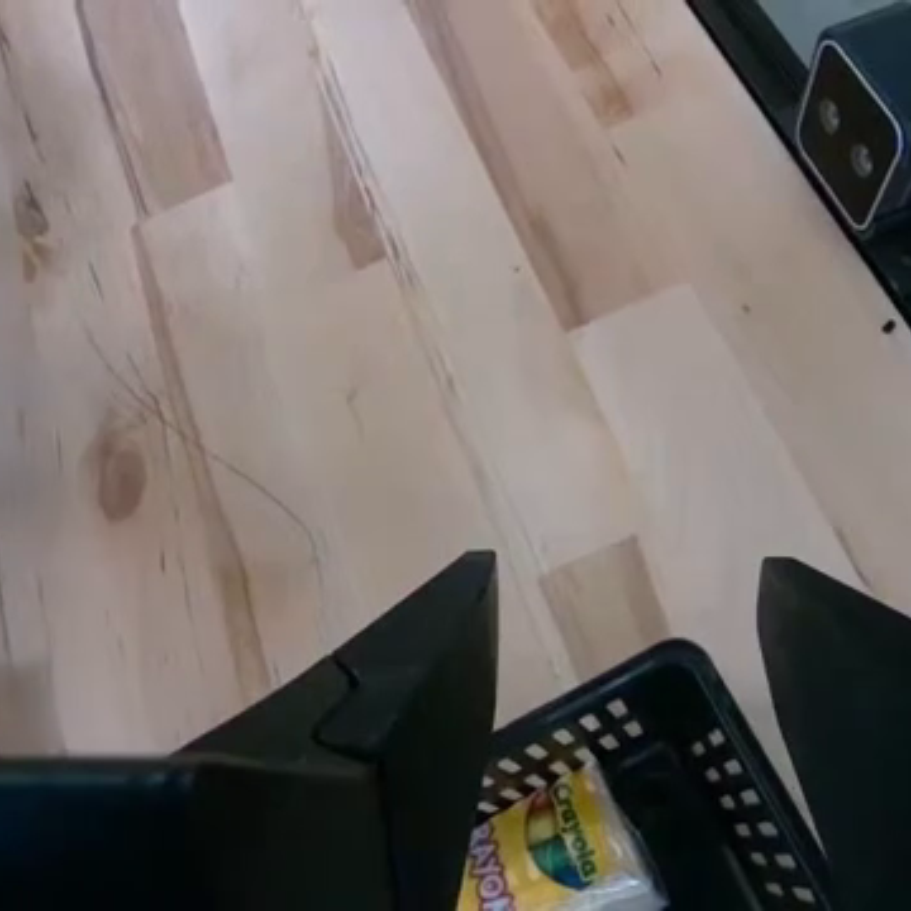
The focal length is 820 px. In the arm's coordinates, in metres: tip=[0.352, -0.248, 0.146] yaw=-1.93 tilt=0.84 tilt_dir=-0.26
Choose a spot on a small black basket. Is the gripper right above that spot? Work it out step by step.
Small black basket: at (661, 697)
Where the gripper would land: (648, 735)
Gap right in the picture ≈ 0.005 m
Gap up in the picture ≈ 0.005 m
Picture right, in the arm's axes = (cos(yaw), sin(yaw)) = (cos(-1.93), sin(-1.93)) = (-0.352, -0.936)
Picture up, in the arm's axes = (-sin(yaw), cos(yaw)) = (0.936, -0.352)
Move = gap right · picture right + gap up · picture up = 0.005 · (-0.352, -0.936) + 0.005 · (0.936, -0.352) = (0.003, -0.006) m
Goal = tip + move = (0.352, -0.248) + (0.003, -0.006) = (0.355, -0.254) m
Length of the move = √(0.003² + (-0.006)²) = 0.007 m
Lined up (within 0.02 m)? 0.007 < 0.02, so yes
